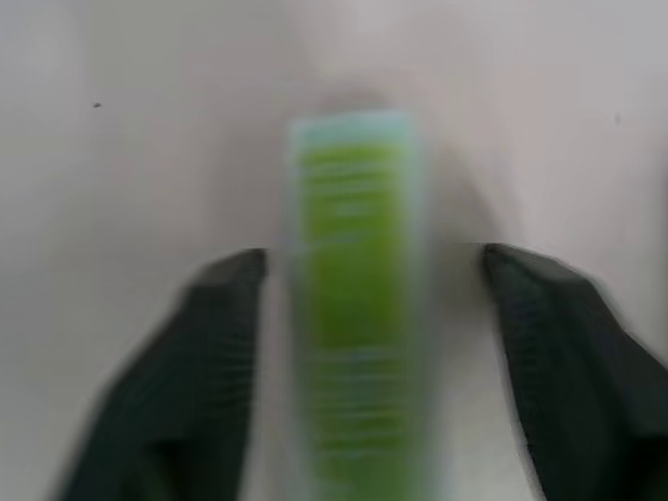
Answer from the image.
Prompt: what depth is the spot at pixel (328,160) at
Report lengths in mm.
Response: About 91mm.

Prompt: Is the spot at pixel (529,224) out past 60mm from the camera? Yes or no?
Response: Yes.

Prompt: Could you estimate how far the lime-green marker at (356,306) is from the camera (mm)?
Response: About 89mm.

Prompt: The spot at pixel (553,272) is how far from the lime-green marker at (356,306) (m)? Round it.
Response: About 0.03m.

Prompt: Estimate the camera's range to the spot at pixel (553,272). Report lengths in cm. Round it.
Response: About 8cm.

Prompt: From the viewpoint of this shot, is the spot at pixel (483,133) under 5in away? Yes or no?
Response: Yes.

